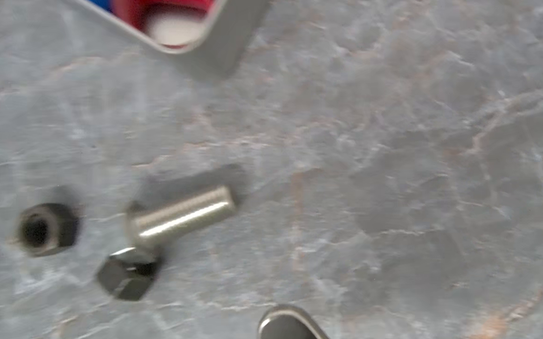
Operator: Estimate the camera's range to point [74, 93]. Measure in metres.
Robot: 0.176
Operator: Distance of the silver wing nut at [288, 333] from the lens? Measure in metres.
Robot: 0.079
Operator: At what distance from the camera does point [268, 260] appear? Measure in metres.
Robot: 0.141
